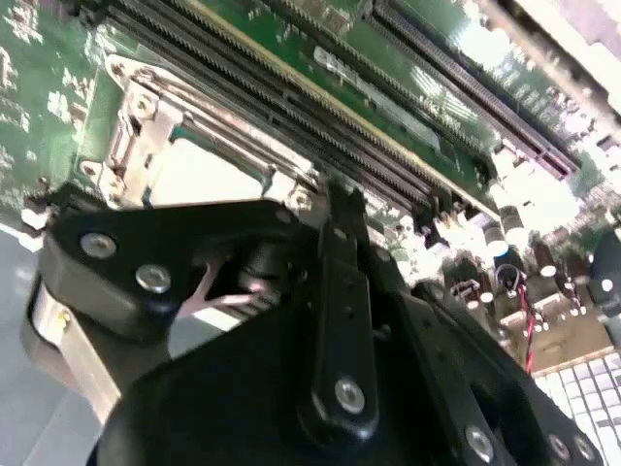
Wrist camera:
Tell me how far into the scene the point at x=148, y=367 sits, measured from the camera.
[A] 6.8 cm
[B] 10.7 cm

[A]

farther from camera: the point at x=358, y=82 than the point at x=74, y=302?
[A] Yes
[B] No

[A]

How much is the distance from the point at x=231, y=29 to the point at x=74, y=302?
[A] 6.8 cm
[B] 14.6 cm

[A]

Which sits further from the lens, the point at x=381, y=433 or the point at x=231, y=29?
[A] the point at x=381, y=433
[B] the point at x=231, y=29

[B]

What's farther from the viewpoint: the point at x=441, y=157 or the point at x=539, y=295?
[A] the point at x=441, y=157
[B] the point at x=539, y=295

[B]

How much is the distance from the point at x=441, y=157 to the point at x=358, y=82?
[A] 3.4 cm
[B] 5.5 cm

[A]

